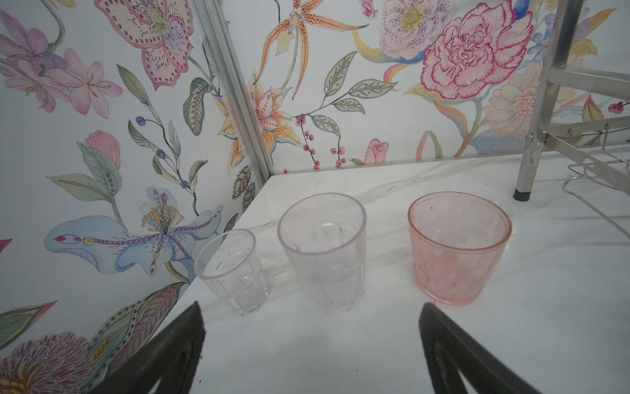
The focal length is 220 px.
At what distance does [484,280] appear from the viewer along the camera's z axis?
18.3 centimetres

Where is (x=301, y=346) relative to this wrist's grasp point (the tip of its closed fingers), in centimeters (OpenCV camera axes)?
(-0.9, 8.5, 11.3)

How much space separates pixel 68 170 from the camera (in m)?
0.237

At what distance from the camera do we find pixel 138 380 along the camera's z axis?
61 mm

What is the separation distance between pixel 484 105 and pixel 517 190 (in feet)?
0.621

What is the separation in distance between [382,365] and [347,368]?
0.093 ft

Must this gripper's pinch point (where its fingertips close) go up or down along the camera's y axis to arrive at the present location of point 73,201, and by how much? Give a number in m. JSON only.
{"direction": "up", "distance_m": 0.040}

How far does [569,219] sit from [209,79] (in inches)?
22.63

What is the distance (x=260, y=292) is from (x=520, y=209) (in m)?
0.336

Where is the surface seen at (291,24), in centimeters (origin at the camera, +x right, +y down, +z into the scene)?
(-3.8, -29.2, 41.4)

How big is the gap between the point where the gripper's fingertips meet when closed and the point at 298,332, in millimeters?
149

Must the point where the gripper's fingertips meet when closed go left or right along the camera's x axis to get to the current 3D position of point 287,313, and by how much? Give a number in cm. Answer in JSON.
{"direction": "left", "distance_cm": 2.5}

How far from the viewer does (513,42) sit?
14.12 inches

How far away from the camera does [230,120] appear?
19.11 inches

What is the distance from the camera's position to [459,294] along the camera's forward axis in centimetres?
19.4

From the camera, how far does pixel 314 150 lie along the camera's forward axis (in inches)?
20.82

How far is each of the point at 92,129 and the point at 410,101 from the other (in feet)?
1.609

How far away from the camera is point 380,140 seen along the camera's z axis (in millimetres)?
480

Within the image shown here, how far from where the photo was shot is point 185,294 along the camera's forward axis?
28.9cm

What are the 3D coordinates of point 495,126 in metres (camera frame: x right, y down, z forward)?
(0.346, -0.114, 0.416)

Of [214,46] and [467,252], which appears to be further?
[214,46]

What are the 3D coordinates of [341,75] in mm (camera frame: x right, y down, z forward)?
(59, -214, 439)

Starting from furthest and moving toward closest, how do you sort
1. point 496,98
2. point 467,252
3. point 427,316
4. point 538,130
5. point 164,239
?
1. point 496,98
2. point 164,239
3. point 538,130
4. point 467,252
5. point 427,316

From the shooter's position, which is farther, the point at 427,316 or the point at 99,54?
the point at 99,54

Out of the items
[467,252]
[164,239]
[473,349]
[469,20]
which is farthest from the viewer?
[469,20]

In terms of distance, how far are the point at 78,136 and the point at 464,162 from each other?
0.556m
